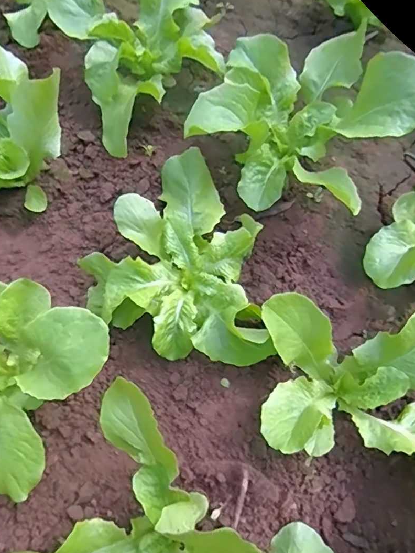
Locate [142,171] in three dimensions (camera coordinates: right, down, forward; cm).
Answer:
(-10.9, -17.4, 69.5)

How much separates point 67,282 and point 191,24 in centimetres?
47.4

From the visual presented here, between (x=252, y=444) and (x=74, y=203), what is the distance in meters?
0.468

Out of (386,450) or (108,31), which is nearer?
(386,450)

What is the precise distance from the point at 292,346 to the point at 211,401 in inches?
6.10

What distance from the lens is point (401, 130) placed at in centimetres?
54.7

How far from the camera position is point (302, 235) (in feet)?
2.196

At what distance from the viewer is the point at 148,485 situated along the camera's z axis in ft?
1.478

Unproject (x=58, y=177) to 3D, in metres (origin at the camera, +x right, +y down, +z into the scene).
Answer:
(-0.248, -0.163, 0.682)

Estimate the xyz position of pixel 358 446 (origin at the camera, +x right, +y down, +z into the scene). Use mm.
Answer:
(211, 238, 564)

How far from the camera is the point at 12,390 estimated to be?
1.708 ft

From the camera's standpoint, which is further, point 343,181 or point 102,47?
point 102,47

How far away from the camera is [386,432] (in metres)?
0.507

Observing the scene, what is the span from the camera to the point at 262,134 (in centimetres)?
59.5

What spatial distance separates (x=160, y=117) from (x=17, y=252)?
0.337m

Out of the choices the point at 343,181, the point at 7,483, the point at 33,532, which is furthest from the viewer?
the point at 343,181

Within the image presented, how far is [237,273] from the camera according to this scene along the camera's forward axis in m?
0.612

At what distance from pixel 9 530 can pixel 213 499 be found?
10.06 inches

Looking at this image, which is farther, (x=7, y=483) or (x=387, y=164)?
(x=387, y=164)

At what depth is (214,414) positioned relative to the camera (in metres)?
0.565

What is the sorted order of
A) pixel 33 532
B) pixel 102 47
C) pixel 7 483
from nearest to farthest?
pixel 7 483, pixel 33 532, pixel 102 47

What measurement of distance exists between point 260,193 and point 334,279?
0.177 meters

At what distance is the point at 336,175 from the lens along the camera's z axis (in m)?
0.609
